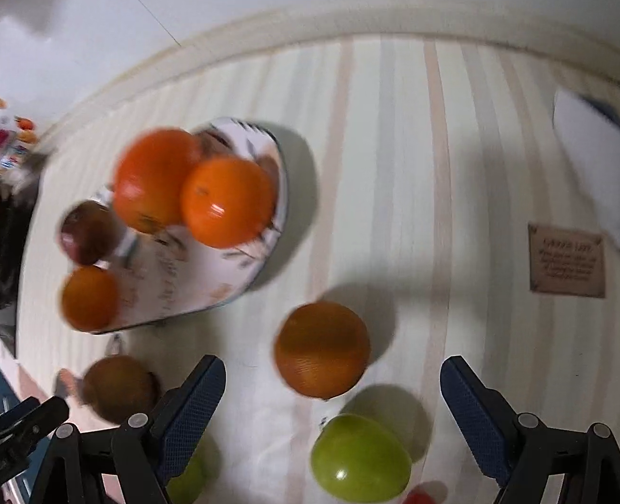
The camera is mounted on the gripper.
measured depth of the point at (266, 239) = 187mm.
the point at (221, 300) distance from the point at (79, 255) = 168mm.
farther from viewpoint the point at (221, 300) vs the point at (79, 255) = The point at (79, 255).
